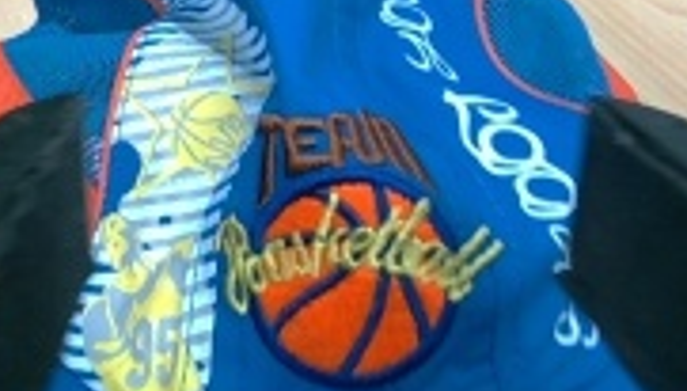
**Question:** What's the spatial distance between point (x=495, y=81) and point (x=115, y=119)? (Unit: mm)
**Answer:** 75 mm.

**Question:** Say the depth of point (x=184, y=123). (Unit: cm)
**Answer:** 15.1 cm.

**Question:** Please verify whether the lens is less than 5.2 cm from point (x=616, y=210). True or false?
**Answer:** False.

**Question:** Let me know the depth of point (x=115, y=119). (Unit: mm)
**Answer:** 156 mm.

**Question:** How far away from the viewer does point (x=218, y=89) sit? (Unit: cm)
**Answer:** 15.0 cm.

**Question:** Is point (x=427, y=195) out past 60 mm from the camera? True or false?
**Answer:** True.

